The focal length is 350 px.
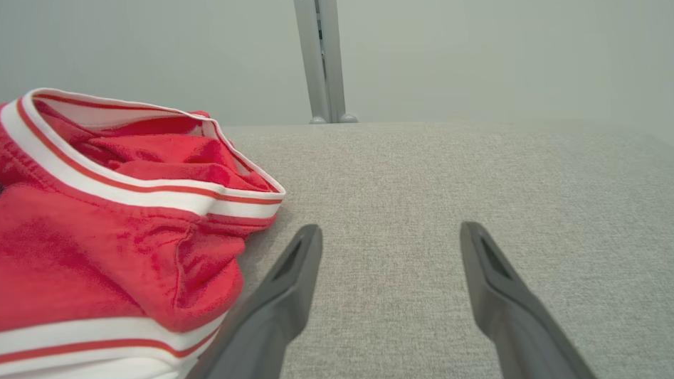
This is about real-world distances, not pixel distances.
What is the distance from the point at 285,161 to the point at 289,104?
1.488ft

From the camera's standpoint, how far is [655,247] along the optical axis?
0.211m

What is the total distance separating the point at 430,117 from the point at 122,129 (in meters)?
0.631

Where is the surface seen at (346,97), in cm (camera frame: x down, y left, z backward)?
(-19.5, -2.3, -75.5)

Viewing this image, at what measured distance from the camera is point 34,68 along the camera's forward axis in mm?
753

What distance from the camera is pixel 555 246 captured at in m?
0.219

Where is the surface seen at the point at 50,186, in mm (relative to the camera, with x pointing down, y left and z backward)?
(-1, 139, -182)

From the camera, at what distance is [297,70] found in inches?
28.44

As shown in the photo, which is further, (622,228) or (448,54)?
(448,54)

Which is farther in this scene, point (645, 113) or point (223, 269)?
point (645, 113)

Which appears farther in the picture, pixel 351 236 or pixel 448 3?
pixel 448 3

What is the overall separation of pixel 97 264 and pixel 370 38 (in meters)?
0.641

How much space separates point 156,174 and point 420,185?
0.618ft

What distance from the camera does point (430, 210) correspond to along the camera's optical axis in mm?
259

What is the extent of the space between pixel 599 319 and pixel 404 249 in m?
0.118

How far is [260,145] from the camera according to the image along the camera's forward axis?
14.99 inches

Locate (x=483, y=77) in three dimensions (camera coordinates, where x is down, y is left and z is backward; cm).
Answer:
(-23.2, -30.4, -70.4)

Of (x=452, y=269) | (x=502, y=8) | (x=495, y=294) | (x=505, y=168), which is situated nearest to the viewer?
(x=495, y=294)

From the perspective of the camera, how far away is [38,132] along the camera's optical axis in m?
0.187

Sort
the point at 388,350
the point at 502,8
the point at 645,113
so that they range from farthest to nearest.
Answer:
the point at 645,113 → the point at 502,8 → the point at 388,350

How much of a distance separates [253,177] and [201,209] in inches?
2.59

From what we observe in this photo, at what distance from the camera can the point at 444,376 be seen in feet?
0.526

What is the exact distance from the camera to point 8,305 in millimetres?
146
